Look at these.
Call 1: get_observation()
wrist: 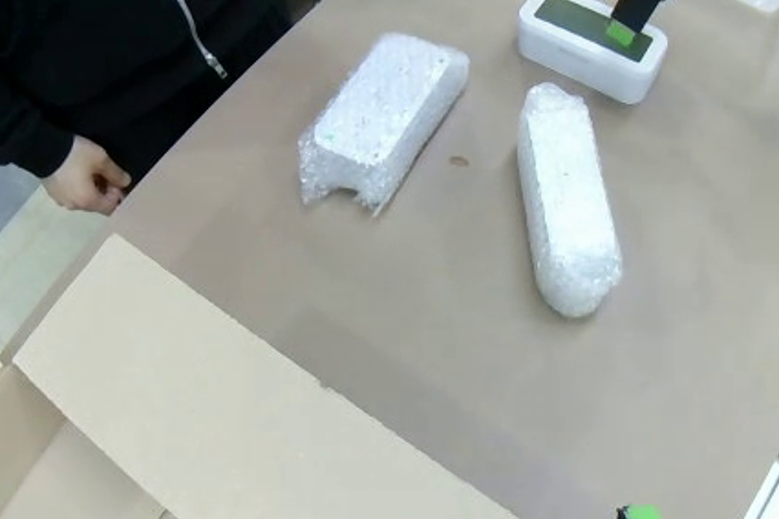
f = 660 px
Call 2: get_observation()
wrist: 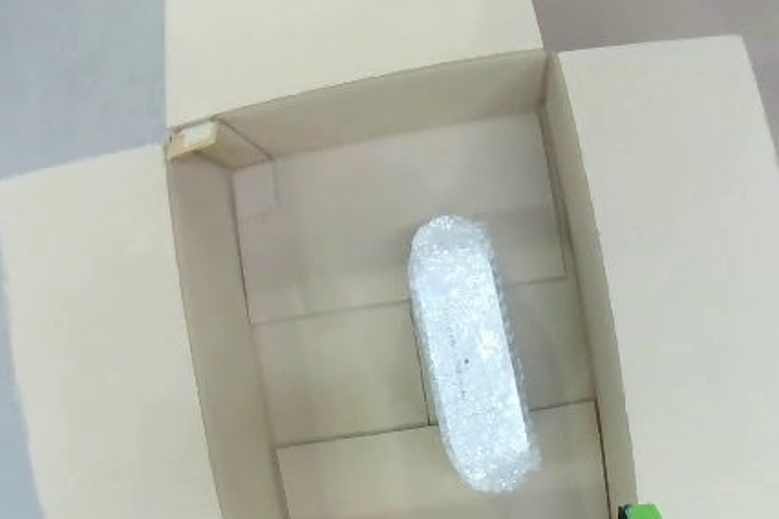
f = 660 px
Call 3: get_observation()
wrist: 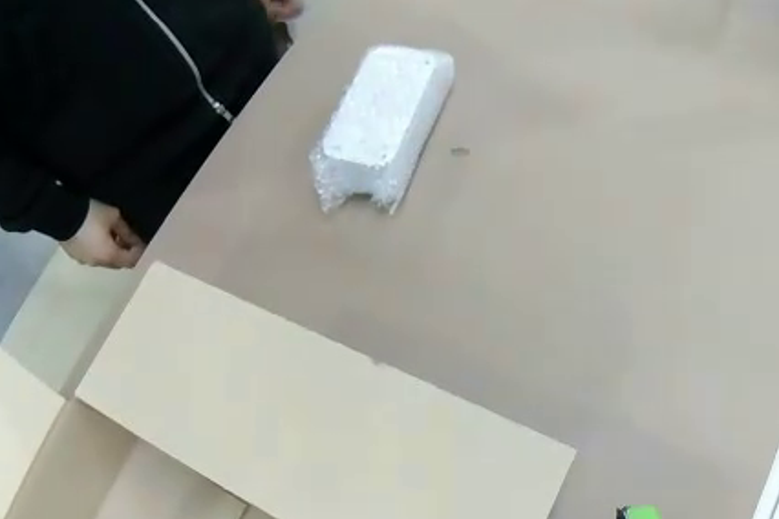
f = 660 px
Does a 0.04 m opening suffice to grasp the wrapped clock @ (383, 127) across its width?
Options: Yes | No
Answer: No
